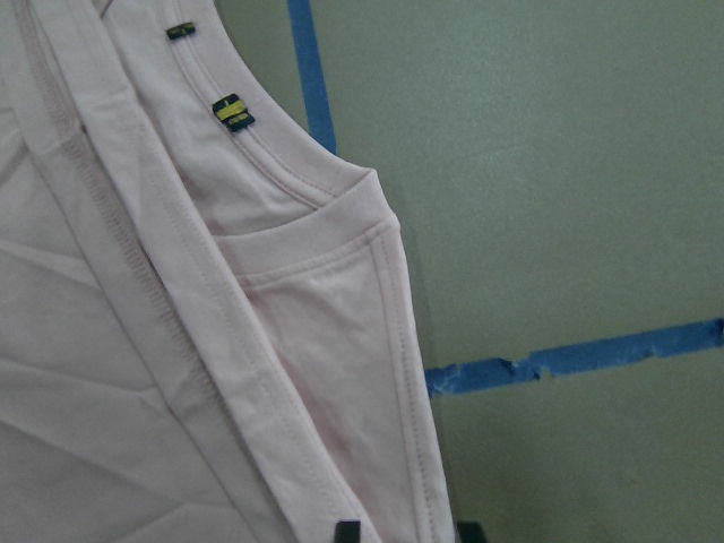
[request] Give me the depth of the shirt at x=136, y=339. Measure in mm.
[reply] around 191 millimetres
[request] How far back from the lens is the point at x=8, y=279? Measure in mm.
[reply] around 200 millimetres
[request] Relative to the camera, is the point at x=179, y=309 nearer than the point at x=77, y=98? Answer yes or no.
[reply] yes
[request] What's the depth to the point at x=398, y=67? Measure in mm.
[reply] around 221 millimetres
[request] Tell me the distance from the camera to the point at x=692, y=380. Measure in mm.
[reply] around 179 millimetres
[request] What is the depth value of the point at x=658, y=428? Measure in mm.
[reply] around 175 millimetres
